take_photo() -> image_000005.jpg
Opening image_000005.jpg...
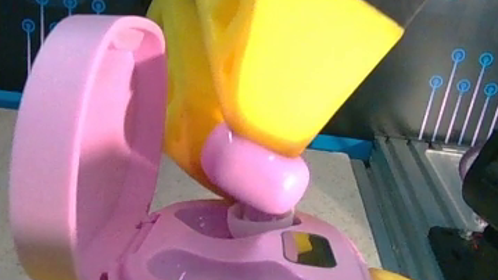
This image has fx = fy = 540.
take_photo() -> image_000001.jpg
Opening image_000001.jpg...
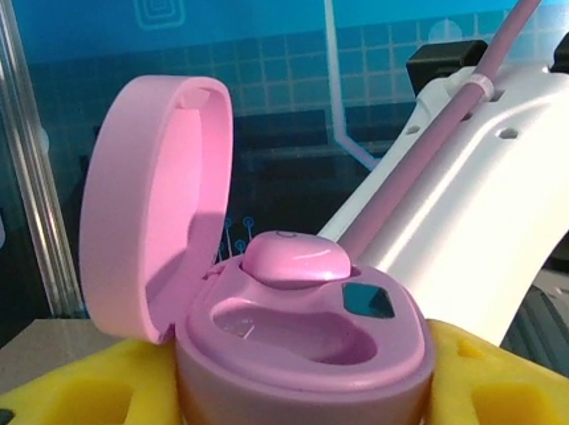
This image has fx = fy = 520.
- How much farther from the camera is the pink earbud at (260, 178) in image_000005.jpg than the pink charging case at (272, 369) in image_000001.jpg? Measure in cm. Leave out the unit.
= 2.9
